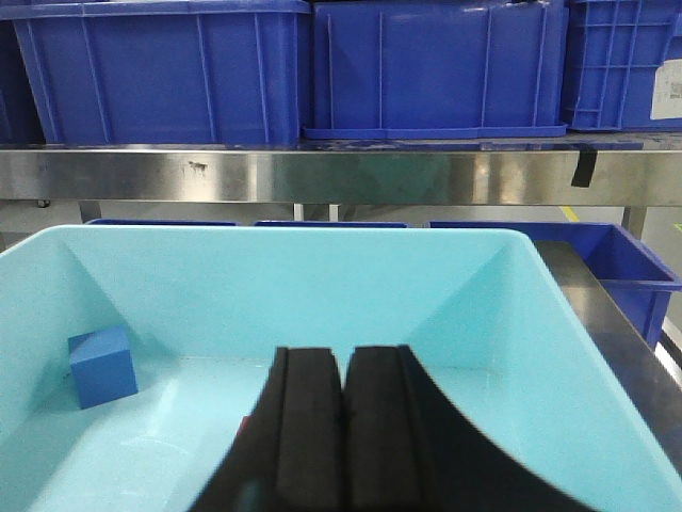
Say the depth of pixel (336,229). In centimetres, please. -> 34.2 centimetres
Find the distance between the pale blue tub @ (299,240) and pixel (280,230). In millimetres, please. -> 14 millimetres
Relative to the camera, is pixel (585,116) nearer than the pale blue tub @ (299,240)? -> No
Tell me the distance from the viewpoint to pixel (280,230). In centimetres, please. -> 34.6 centimetres
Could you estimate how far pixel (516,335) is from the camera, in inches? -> 12.6 inches
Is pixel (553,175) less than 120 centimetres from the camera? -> Yes
